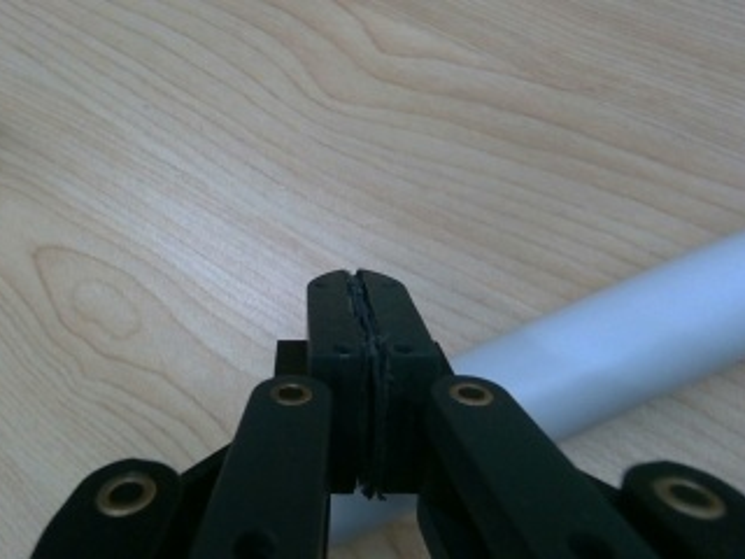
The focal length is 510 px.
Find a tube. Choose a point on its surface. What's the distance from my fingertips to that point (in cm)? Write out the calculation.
Where the fingertips would meet: pixel (348, 318), depth ≈ 11.2 cm
Tube: pixel (660, 331), depth ≈ 11.0 cm
Ahead = object depth − fingertip depth = 11.0 − 11.2 = -0.2 cm
Right of the fingertips ≈ 6.9 cm
Down from the fingertips ≈ 0.3 cm
Total distance = √(ahead² + right² + down²) = √((-0.2)² + 6.9² + 0.3²) = 6.9 cm
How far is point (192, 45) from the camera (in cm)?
18.0
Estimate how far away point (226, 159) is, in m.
0.157
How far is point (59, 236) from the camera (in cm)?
15.4
